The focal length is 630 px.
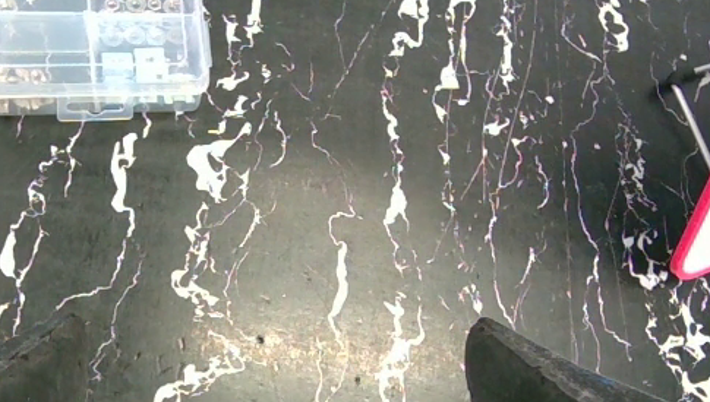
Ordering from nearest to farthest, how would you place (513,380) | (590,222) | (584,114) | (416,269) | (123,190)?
(513,380), (123,190), (416,269), (590,222), (584,114)

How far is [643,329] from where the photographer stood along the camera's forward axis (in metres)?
0.450

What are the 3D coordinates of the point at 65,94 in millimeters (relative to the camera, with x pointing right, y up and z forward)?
(-166, 61, 351)

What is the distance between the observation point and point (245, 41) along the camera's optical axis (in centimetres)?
43.3

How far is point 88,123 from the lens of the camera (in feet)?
1.251

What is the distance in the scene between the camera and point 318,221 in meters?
0.405

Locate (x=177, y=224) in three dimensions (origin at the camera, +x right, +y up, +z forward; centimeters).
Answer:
(-10.9, -1.4, 37.7)

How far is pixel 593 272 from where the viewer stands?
0.453 meters

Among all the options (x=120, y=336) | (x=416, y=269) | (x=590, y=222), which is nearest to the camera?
(x=120, y=336)

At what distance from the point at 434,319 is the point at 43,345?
1.038ft

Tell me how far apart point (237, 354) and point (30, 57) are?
209mm

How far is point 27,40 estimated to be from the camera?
352 mm

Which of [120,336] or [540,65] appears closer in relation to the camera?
[120,336]

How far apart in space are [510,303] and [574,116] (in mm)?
158

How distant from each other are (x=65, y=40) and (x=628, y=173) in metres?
0.398

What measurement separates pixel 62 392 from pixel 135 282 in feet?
0.805

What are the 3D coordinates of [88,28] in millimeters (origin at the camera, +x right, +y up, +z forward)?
(-157, 101, 364)

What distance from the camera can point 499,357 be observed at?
0.127 meters

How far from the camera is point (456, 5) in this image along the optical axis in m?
0.496

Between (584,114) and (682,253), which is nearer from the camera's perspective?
(682,253)

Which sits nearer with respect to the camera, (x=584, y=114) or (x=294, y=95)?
(x=294, y=95)

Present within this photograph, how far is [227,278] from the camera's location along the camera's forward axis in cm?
37.5

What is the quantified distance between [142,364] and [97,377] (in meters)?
0.026
